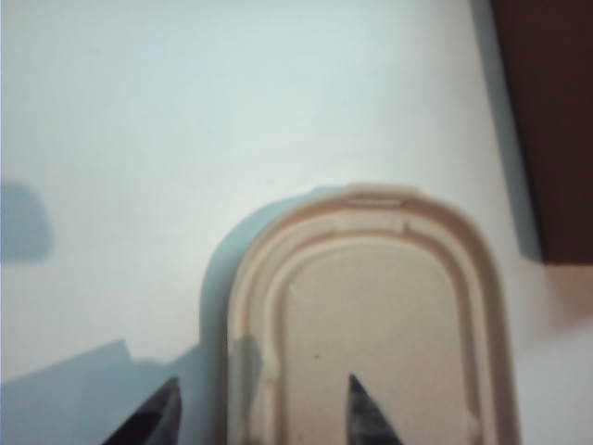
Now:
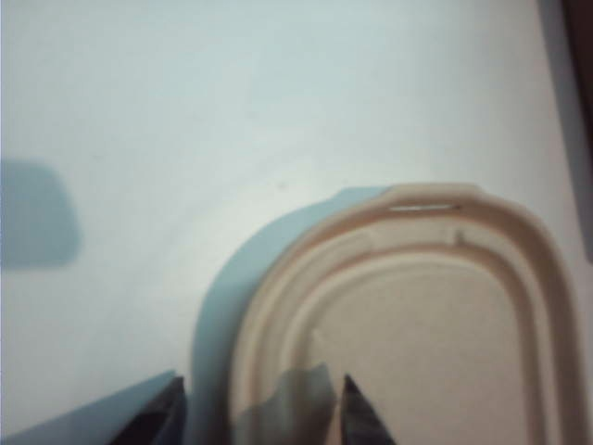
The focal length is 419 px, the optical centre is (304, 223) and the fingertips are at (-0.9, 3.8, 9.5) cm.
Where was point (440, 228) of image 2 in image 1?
[391, 218]
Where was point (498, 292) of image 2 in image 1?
[439, 272]
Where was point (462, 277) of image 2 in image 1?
[410, 258]
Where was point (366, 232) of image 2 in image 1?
[331, 217]
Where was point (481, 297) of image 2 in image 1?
[425, 275]
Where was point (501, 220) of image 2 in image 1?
[440, 215]
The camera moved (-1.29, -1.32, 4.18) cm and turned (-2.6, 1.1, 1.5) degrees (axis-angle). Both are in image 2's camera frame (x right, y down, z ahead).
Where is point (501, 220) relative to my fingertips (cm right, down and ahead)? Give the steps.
Same point in image 1: (440, 215)
Lens distortion: small
Corrected for the turn = (440, 215) rotated by (2.6, -1.1, -1.5) degrees = (431, 193)
Parallax in x = 431 - 501 = -70 px
Pixels from centre = 431 - 304 = 127 px
Depth = (focal length * move right - pixels from centre * move ahead) / parallax = (419 * (-1.29) - 127 * 4.18) / (-70) = (-540.51 - 530.86) / (-70) = -1071.37 / (-70) = 15.3 cm
Right of the camera = (x - centre x) * depth / focal length = (501 - 304) * 15.3 / 419 = 7.2 cm
Down from the camera = (y - centre y) * depth / focal length = (220 - 223) * 15.3 / 419 = -0.1 cm
From the fingertips = (right, down, depth) - fingertips = (7.2, -0.1, 15.3) - (-0.9, 3.8, 9.5) = (8.1, -3.9, 5.8) cm
Is that point where the fingertips would close? no
